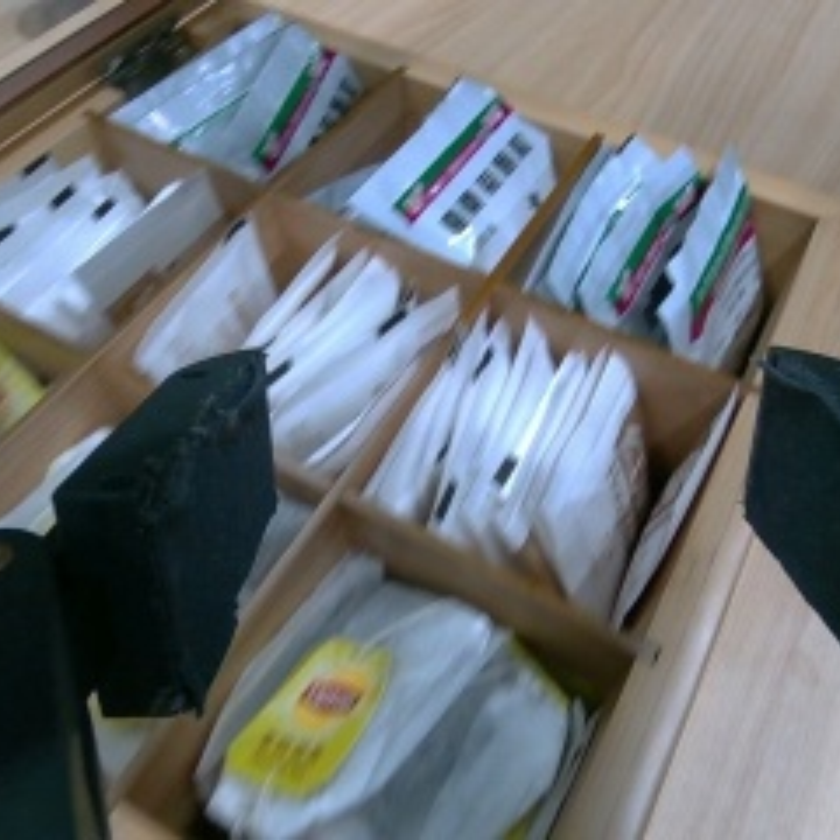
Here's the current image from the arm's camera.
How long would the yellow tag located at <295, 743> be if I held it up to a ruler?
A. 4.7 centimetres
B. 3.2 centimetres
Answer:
B.
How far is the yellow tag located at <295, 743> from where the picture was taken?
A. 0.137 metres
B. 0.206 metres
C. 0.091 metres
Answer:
A.
